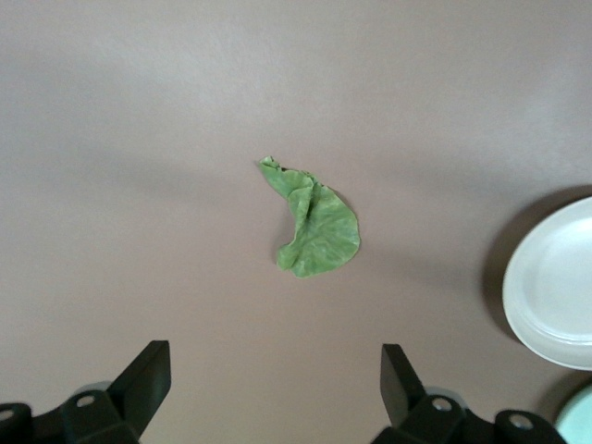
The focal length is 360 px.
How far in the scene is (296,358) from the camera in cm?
46.1

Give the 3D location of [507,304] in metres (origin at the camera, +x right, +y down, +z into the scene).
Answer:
(0.225, 0.085, 0.385)

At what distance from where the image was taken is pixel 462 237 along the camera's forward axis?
0.391 m

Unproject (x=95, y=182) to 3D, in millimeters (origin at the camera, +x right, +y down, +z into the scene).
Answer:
(-242, -52, 425)

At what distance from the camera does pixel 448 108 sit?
0.356m

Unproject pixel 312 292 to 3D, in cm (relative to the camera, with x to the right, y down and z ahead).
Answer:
(1.6, 8.0, 43.2)

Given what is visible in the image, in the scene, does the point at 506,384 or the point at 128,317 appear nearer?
the point at 506,384

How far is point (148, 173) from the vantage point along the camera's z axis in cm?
41.4

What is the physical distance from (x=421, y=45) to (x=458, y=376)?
0.380 meters

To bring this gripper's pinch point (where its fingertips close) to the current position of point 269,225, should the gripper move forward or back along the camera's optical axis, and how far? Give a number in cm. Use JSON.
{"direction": "forward", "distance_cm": 25.0}

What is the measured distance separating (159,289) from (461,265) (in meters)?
0.366

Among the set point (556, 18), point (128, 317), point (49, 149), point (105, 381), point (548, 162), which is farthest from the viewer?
point (105, 381)

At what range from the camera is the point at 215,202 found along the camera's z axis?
41.4 cm

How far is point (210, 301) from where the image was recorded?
1.482 ft

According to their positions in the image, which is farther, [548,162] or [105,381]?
[105,381]

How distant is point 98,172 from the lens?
420 mm

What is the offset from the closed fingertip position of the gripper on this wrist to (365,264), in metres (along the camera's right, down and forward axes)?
(0.087, -0.018, 0.249)

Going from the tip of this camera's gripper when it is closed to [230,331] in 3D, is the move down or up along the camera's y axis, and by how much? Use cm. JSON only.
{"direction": "down", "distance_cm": 7.4}

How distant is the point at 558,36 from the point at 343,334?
0.377m

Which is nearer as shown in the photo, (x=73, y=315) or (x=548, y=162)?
(x=548, y=162)

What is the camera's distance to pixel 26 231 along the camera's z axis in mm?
455

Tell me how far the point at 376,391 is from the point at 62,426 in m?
0.430

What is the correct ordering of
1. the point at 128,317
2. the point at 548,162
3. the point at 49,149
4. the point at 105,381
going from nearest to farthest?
the point at 548,162, the point at 49,149, the point at 128,317, the point at 105,381

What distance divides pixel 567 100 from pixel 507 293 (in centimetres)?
20.1

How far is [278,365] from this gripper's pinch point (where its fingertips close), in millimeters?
326

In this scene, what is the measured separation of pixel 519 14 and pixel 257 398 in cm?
52.6

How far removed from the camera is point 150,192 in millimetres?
420
